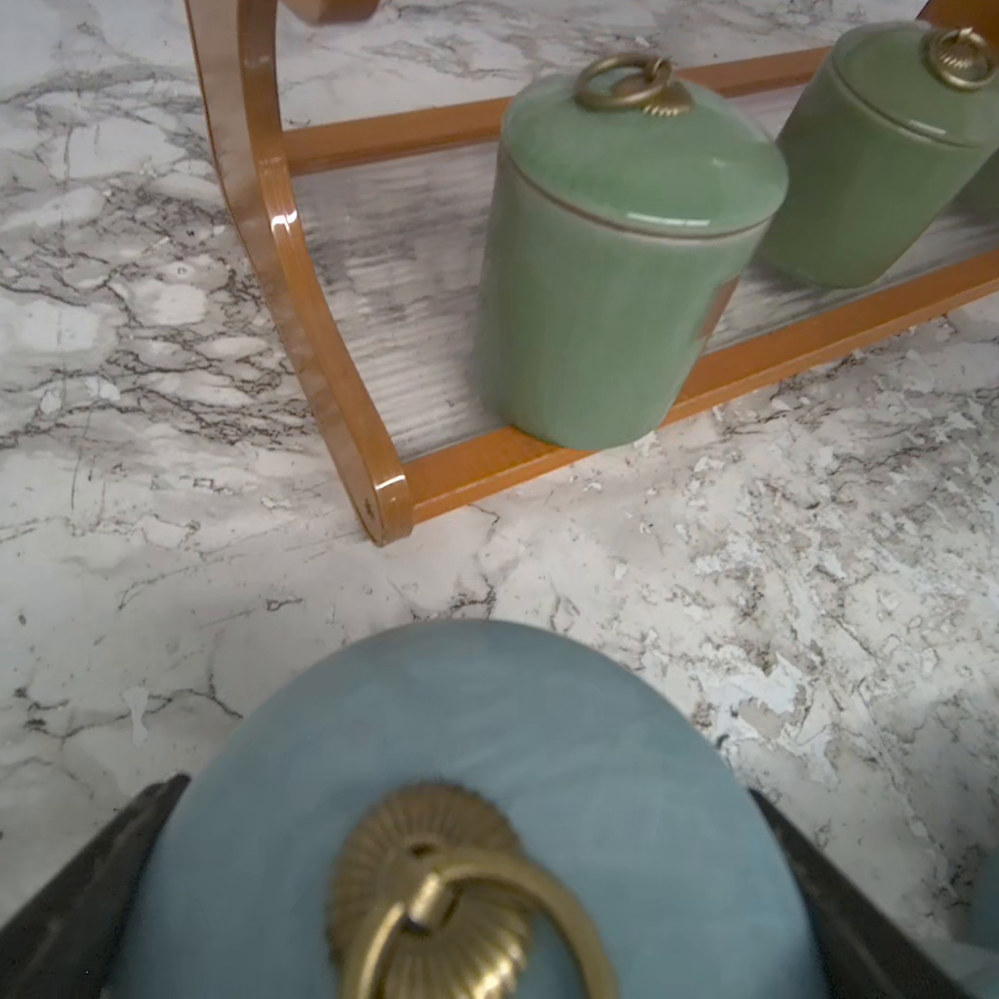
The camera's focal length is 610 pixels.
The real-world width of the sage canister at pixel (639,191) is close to 0.070m.
